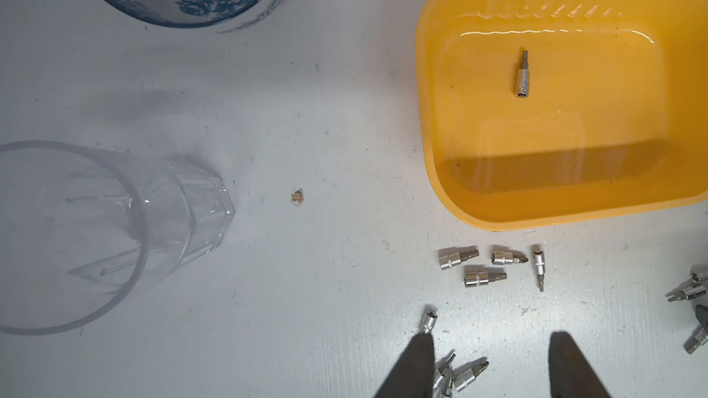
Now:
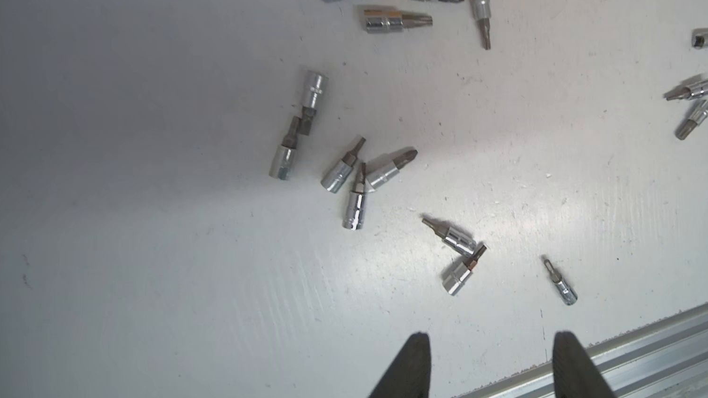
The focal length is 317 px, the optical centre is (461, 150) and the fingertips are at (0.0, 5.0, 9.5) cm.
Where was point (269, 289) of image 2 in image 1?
out of view
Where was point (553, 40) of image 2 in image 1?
[587, 280]
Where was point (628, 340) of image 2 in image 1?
out of view
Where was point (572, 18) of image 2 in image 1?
[600, 263]
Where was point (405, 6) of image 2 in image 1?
[490, 265]
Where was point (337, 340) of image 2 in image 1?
out of view
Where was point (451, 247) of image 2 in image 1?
out of view
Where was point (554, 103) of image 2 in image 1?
[587, 324]
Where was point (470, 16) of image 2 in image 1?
[531, 269]
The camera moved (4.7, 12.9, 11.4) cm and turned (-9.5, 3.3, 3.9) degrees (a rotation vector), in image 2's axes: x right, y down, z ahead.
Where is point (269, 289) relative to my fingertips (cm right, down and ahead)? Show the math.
In image 1: out of view, so can't triangulate
Depth by eye ≈ 19.2 cm
Right of the camera ≈ -11.7 cm
Down from the camera ≈ 7.9 cm
Offset = (right, down, depth) - fingertips = (-11.7, 7.9, 19.2) - (0.0, 5.0, 9.5) = (-11.7, 2.9, 9.7) cm
Between the fingers? no
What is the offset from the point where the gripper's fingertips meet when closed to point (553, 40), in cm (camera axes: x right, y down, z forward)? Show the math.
In image 1: (587, 280)
Lens distortion: small, but non-square pixels can throw off triangulation
Depth by eye ≈ 22.0 cm
Right of the camera ≈ 6.4 cm
Down from the camera ≈ -7.1 cm
Offset = (right, down, depth) - fingertips = (6.4, -7.1, 22.0) - (0.0, 5.0, 9.5) = (6.4, -12.1, 12.5) cm
Between the fingers? no
